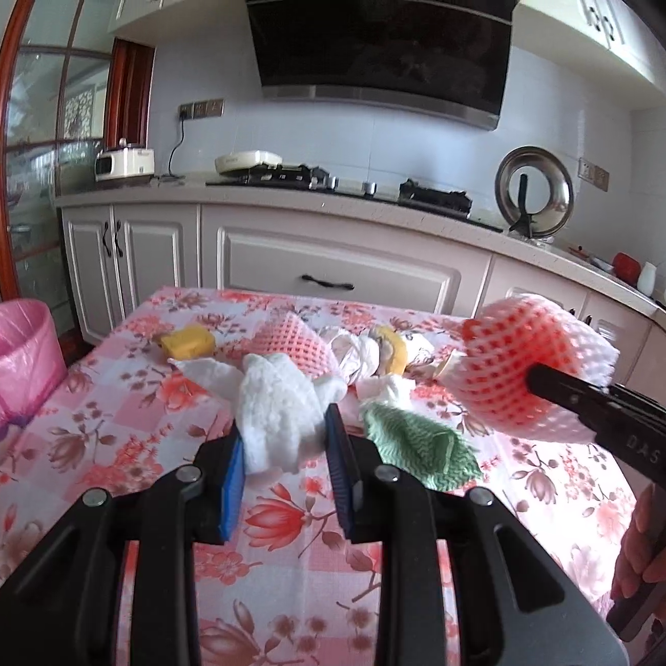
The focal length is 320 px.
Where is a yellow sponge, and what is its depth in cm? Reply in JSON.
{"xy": [187, 342], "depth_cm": 39.6}
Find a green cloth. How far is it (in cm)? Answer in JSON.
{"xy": [417, 451], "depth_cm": 28.0}
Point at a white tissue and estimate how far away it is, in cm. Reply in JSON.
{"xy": [277, 410], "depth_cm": 10.5}
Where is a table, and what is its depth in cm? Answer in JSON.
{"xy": [136, 410], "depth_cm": 32.2}
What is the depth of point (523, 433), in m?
0.15
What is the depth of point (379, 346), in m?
0.40
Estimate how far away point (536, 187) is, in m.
0.72
